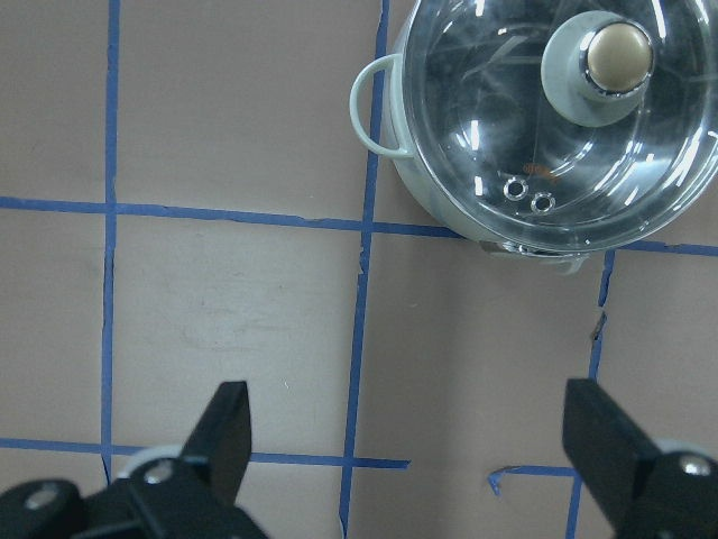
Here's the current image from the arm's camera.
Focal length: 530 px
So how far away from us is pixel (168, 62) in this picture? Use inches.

18.5 inches from the camera.

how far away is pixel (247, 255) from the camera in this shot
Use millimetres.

494 millimetres or so.

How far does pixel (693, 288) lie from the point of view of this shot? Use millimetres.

Looks like 518 millimetres.

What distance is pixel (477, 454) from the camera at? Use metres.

Maybe 0.528 metres.

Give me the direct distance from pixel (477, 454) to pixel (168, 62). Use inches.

Close to 18.7 inches.

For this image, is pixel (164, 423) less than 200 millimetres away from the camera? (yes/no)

No.

